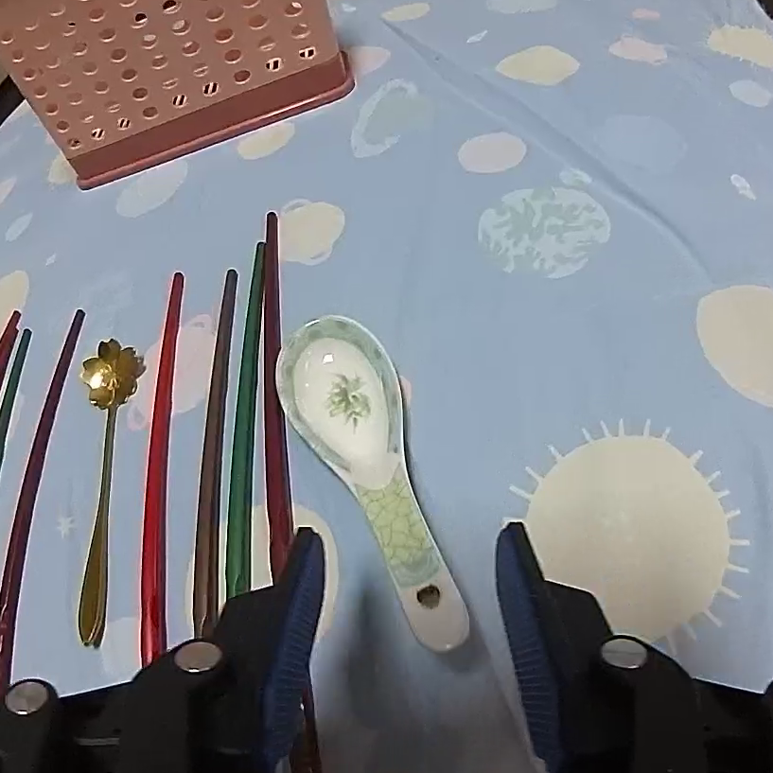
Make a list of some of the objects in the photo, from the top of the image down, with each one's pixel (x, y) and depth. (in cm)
- gold flower spoon: [111, 377]; 20.8 cm
- white ceramic spoon: [338, 386]; 18.3 cm
- red chopstick: [153, 549]; 17.7 cm
- brown chopstick: [206, 568]; 17.1 cm

